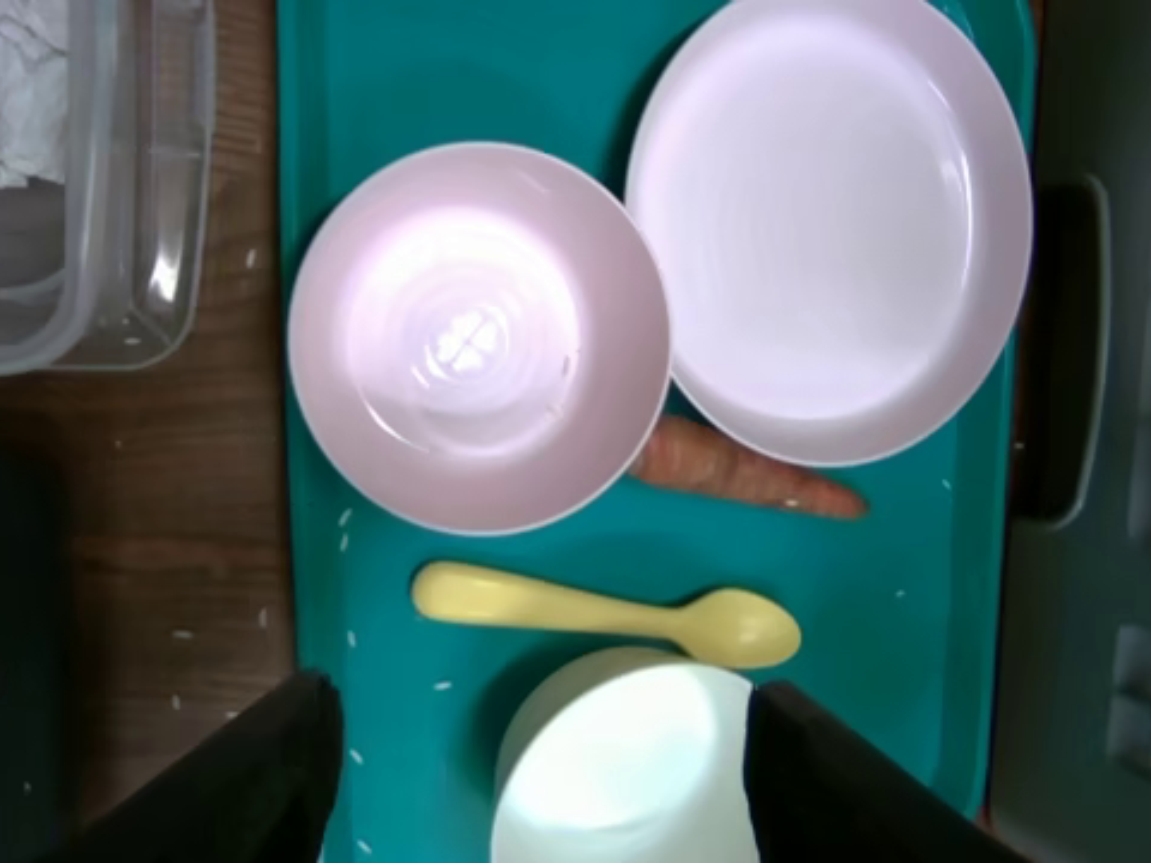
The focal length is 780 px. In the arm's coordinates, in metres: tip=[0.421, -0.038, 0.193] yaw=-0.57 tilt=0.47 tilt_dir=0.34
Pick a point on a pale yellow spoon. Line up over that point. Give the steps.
Pale yellow spoon: pixel (732, 631)
Spot straight below the gripper: (397, 500)
Error right in the picture ≈ 0.137 m
Error up in the picture ≈ -0.065 m
Picture right, in the arm's axes = (cos(yaw), sin(yaw)) = (cos(-0.57), sin(-0.57)) = (0.842, -0.540)
Picture up, in the arm's axes = (-sin(yaw), cos(yaw)) = (0.540, 0.842)
Move = error right × picture right + error up × picture up = 0.137 × (0.842, -0.540) + (-0.065) × (0.540, 0.842) = (0.080, -0.129) m
Target = tip + move = (0.421, -0.038) + (0.080, -0.129) = (0.501, -0.167) m
Distance to move = √(0.080² + (-0.129)²) = 0.152 m
Lined up already (within 0.02 m)? 0.152 ≥ 0.02, so no
